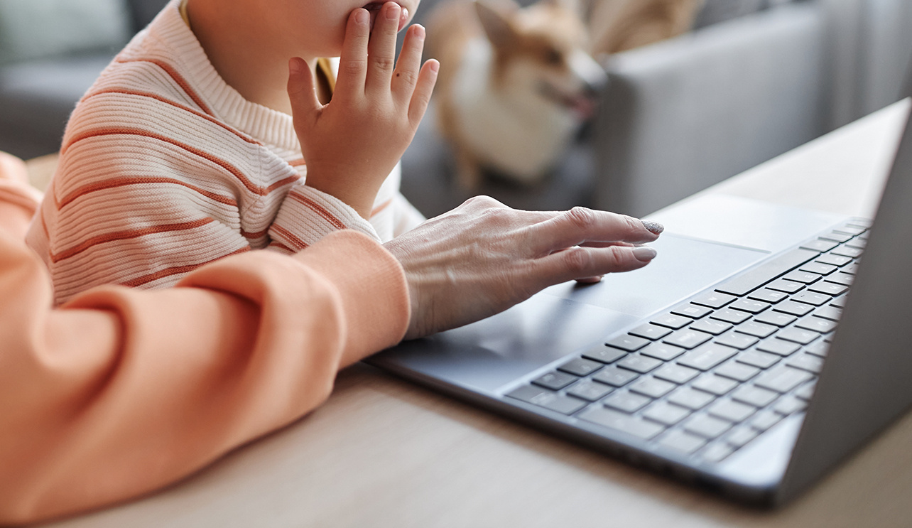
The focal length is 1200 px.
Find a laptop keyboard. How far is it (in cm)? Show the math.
Location: (717, 357)
Opposite edges: (506, 395), (851, 283)
Size in the image = √((851 − 506)² + (395 − 283)²) = 363 px
Real size ≈ 21.2 cm
Depth = focal length × real size / size in the image = 1200 × 21.2 / 363 = 70.1 cm
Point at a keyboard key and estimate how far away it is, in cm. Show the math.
Location: (766, 272)
Opposite edges: (716, 290), (816, 251)
Size in the image = √((816 − 716)² + (290 − 251)²) = 107 px
Real size ≈ 7.5 cm
Depth = focal length × real size / size in the image = 1200 × 7.5 / 107 = 84.1 cm
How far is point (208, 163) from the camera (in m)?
0.90
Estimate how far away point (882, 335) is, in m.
0.62
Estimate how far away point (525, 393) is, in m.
0.68
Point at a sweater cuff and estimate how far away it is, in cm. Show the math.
Location: (363, 290)
Opposite edges: (337, 232), (388, 347)
Size in the image = √((388 − 337)² + (347 − 232)²) = 126 px
Real size ≈ 7.6 cm
Depth = focal length × real size / size in the image = 1200 × 7.6 / 126 = 72.4 cm
